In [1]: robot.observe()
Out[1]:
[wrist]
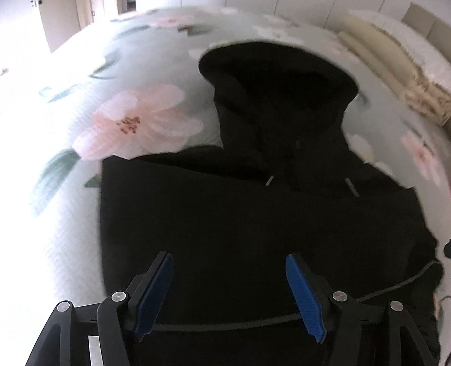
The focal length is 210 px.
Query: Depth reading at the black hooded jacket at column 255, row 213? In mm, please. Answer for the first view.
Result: roughly 224 mm
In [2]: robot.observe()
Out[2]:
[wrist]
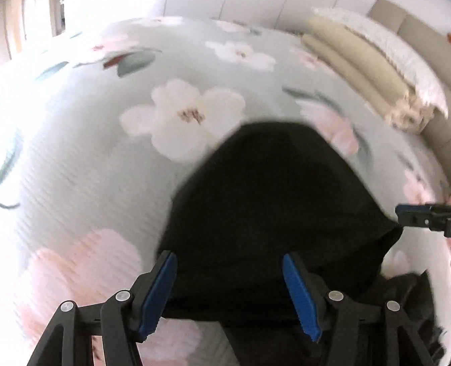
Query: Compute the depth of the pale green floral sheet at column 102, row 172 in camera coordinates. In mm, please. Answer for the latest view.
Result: roughly 204 mm
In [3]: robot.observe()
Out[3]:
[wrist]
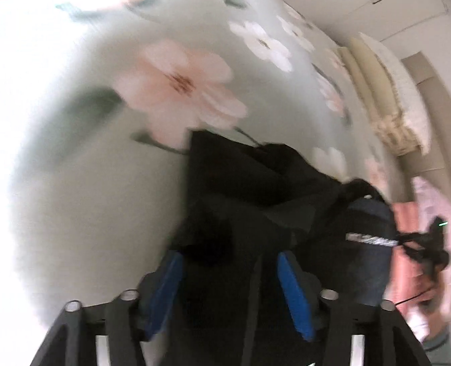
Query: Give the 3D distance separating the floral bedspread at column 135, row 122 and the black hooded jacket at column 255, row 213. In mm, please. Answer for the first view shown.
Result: roughly 233 mm
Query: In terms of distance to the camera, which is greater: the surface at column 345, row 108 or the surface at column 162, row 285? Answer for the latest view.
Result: the surface at column 345, row 108
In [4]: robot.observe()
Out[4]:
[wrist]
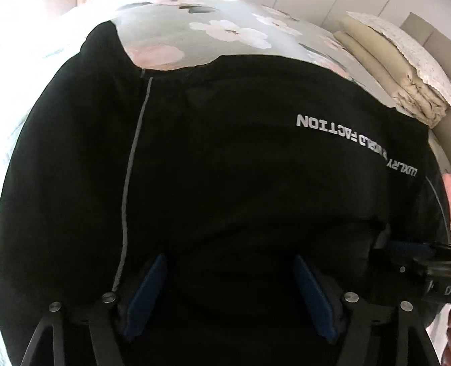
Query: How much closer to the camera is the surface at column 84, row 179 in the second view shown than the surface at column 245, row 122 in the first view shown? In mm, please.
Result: 77 mm
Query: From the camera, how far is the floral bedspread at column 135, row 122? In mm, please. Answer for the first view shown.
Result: roughly 297 mm
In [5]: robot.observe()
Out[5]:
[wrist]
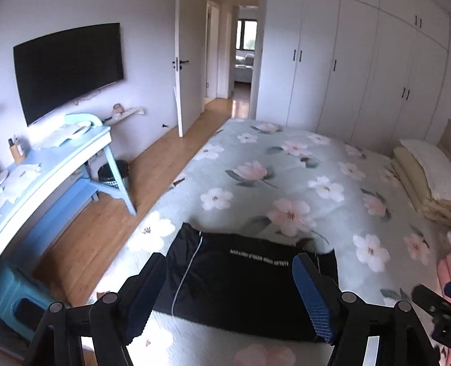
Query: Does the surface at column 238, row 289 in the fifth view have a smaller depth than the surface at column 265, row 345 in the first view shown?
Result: no
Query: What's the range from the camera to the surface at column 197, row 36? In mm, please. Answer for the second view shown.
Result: roughly 498 mm
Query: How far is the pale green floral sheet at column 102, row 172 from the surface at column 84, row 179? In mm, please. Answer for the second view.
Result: roughly 23 mm
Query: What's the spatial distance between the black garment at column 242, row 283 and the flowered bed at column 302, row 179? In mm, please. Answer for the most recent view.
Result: roughly 701 mm
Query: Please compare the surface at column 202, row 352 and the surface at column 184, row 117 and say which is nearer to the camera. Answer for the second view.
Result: the surface at column 202, row 352
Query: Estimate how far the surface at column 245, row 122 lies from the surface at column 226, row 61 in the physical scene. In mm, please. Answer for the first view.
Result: roughly 118 mm
